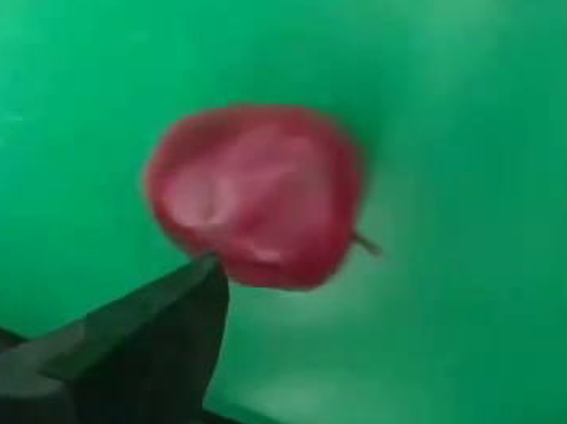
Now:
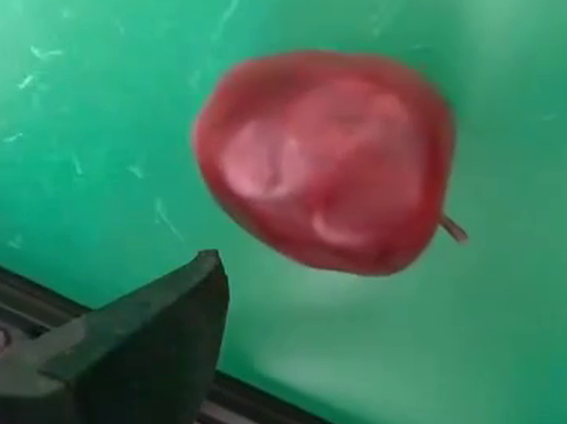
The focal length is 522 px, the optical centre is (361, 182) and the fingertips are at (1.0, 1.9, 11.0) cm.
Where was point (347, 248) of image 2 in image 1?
[273, 263]
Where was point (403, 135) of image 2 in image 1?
[314, 170]
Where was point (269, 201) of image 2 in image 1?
[207, 229]
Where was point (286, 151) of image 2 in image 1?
[220, 187]
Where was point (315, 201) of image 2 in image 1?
[245, 226]
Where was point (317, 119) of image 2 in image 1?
[244, 160]
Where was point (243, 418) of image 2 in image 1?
out of view
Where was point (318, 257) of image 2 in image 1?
[250, 274]
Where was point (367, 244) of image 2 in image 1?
[288, 259]
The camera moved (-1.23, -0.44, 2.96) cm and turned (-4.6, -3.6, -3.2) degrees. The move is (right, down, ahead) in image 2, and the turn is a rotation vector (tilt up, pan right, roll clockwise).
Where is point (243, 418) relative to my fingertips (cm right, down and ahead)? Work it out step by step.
In image 1: out of view, so can't triangulate
Estimated depth ~ 21.6 cm
Right of the camera = (x - centre x) * depth / focal length = (243 - 361) * 21.6 / 522 = -4.9 cm
Down from the camera = (y - centre y) * depth / focal length = (418 - 182) * 21.6 / 522 = 9.8 cm
From the fingertips = (right, down, depth) - fingertips = (-4.9, 9.8, 21.6) - (1.0, 1.9, 11.0) = (-5.9, 7.9, 10.6) cm
Would the fingertips close on that exact spot? no
